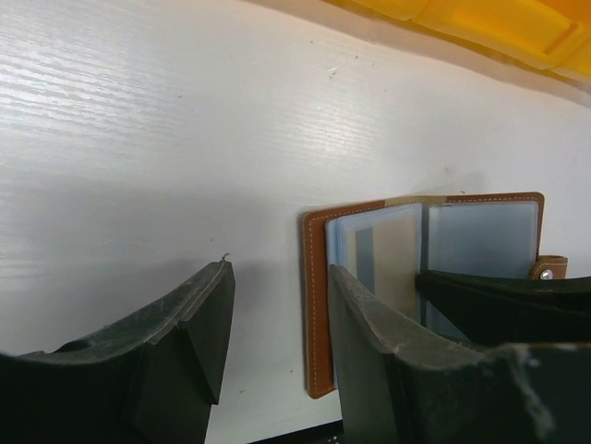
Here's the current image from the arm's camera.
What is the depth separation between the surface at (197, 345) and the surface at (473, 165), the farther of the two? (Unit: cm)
17.5 cm.
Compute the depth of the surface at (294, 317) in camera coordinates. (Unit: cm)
21.1 cm.
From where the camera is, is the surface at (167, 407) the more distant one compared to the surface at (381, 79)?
No.
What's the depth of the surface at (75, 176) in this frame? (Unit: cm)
15.0 cm.
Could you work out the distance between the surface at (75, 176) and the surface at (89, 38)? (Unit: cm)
5.1 cm.
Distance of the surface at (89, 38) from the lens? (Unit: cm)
14.6 cm.
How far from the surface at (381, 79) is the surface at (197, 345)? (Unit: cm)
18.0 cm.
